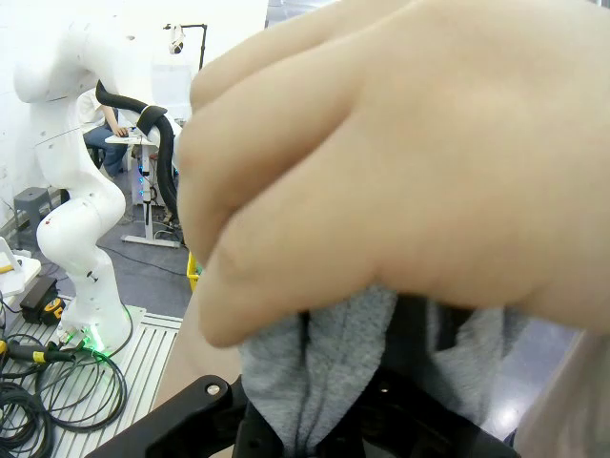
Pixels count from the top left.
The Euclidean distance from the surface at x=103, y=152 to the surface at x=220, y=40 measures 181 cm.
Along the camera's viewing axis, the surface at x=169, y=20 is 211 cm out.
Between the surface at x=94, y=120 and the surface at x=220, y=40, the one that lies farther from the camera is the surface at x=220, y=40.
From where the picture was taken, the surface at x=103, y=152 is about 240 cm away.
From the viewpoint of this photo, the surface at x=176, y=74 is 215 cm away.
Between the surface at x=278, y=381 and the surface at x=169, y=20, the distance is 283 cm.
